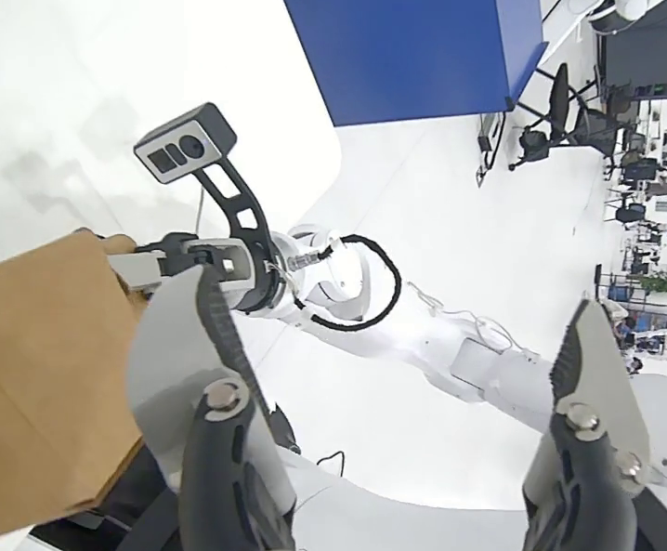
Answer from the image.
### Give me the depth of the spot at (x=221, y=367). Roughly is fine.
The spot at (x=221, y=367) is at a depth of 0.10m.

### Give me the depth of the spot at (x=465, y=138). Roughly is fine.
The spot at (x=465, y=138) is at a depth of 2.70m.

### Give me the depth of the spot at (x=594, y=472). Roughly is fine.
The spot at (x=594, y=472) is at a depth of 0.07m.

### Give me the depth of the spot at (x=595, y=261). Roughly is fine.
The spot at (x=595, y=261) is at a depth of 6.13m.

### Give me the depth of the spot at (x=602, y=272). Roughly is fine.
The spot at (x=602, y=272) is at a depth of 6.38m.

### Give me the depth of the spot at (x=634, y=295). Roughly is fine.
The spot at (x=634, y=295) is at a depth of 6.15m.

